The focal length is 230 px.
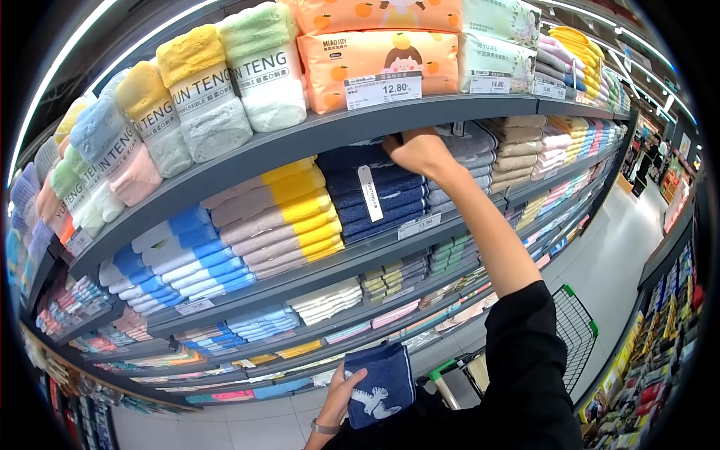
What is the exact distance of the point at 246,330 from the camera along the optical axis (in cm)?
57.2

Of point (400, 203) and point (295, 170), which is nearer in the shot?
point (295, 170)

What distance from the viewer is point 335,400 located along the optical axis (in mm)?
379

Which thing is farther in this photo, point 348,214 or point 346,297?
point 346,297

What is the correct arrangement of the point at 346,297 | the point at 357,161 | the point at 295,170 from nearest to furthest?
the point at 295,170
the point at 357,161
the point at 346,297

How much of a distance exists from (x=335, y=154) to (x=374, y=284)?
14.18 inches

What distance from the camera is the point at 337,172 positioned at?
0.36 m

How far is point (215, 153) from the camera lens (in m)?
0.22

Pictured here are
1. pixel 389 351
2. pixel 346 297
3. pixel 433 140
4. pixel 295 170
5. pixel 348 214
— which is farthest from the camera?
pixel 346 297

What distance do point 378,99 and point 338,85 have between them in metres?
0.05

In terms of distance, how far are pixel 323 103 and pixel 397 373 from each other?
533 mm

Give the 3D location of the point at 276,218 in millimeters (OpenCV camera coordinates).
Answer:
(-126, -23, 344)

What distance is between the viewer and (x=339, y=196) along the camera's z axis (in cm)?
38.2

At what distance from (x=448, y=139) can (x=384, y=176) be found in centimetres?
15.3

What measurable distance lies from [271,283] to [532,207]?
88.1cm

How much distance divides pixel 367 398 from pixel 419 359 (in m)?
1.22

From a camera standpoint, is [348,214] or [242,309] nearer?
[348,214]

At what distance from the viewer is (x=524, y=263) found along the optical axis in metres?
0.24

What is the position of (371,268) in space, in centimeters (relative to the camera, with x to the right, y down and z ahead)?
(3.1, 8.0, 52.6)

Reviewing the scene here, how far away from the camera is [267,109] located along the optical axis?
0.22m

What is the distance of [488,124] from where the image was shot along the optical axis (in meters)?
0.43

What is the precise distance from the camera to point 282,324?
60.0cm

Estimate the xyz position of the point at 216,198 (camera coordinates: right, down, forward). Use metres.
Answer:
(-0.215, -0.053, 0.300)
